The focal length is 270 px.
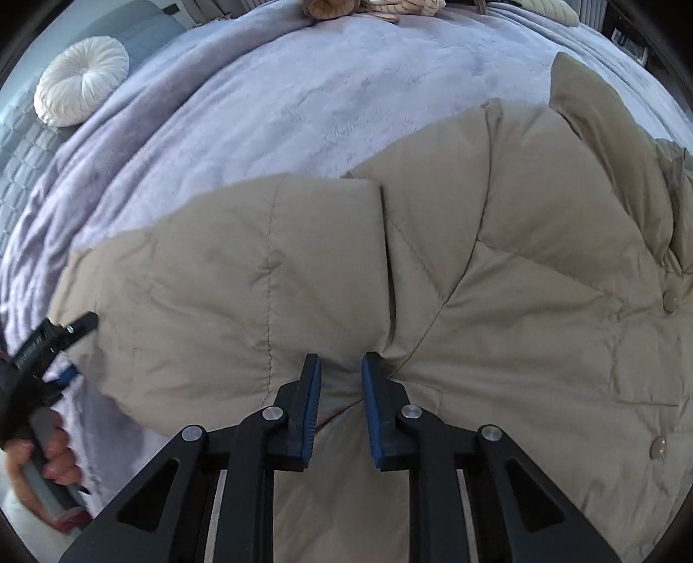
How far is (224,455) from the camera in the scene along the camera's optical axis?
0.06 m

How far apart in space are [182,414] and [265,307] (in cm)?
7.3

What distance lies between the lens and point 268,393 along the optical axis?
0.10 metres

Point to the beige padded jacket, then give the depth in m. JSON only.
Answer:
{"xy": [433, 282], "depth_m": 0.099}

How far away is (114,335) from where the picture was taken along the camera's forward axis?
0.478 feet

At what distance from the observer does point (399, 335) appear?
9.7cm

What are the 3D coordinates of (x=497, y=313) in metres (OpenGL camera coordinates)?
(0.059, -0.007, -0.086)

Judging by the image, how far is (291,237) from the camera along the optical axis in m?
0.12

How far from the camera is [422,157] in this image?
11.0cm

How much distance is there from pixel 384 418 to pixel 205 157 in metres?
0.27

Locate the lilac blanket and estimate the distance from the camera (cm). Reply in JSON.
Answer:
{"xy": [260, 108], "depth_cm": 21.6}

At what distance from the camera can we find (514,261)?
8.6cm

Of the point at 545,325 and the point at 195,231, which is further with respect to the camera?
the point at 195,231

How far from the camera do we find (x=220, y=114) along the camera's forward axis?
238 mm

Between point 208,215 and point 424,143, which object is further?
point 208,215

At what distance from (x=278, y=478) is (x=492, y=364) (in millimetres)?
99

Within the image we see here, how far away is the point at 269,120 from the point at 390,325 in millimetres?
220

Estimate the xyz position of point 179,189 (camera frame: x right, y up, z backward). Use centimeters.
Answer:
(-15.9, 10.5, -21.6)

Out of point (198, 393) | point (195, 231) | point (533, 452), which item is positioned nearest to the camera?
point (533, 452)
